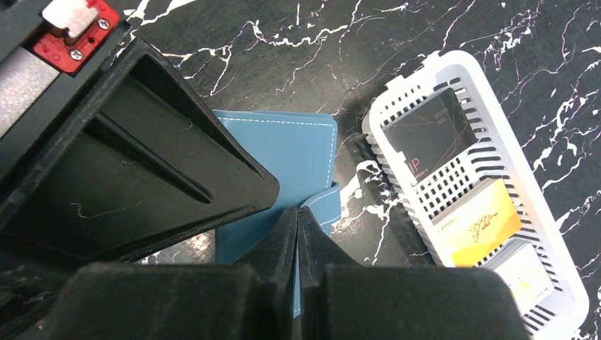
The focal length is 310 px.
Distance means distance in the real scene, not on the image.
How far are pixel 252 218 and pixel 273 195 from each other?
0.015 m

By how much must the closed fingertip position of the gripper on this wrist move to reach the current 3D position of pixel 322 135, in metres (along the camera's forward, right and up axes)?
(0.008, 0.013, 0.038)

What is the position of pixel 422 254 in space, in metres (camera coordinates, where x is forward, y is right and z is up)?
(0.281, 0.111, -0.075)

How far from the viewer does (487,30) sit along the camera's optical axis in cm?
28.8

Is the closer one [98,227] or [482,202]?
[98,227]

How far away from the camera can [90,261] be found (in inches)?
3.37

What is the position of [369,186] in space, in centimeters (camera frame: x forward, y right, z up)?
(26.6, 5.9, -1.2)

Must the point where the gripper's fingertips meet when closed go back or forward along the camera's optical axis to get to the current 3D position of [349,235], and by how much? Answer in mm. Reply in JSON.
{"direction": "forward", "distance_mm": 114}

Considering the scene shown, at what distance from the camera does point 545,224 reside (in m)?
0.264

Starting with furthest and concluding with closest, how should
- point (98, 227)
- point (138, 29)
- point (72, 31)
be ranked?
point (138, 29), point (98, 227), point (72, 31)

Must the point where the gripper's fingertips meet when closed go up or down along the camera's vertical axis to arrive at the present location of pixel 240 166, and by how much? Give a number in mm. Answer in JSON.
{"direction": "up", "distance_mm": 22}

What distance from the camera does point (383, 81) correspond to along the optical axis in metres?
0.265

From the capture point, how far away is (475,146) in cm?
27.8

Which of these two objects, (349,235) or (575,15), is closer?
(349,235)

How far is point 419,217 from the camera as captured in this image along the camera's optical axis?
9.10 inches

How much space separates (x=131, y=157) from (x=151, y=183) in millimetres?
10

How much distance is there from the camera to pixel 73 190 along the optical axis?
3.23 inches

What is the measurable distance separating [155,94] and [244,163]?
1.61 inches

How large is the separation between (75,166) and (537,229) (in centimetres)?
33.5

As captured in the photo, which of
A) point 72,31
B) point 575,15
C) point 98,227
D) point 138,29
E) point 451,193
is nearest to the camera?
point 72,31

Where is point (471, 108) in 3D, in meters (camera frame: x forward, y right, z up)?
(0.260, 0.145, 0.055)

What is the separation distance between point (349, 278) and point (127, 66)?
77 millimetres

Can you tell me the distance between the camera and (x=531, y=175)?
255 millimetres

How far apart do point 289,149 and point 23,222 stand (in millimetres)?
99

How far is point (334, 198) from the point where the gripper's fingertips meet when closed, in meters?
0.030

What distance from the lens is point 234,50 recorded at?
235 mm

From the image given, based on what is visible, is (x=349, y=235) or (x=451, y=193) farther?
(x=451, y=193)
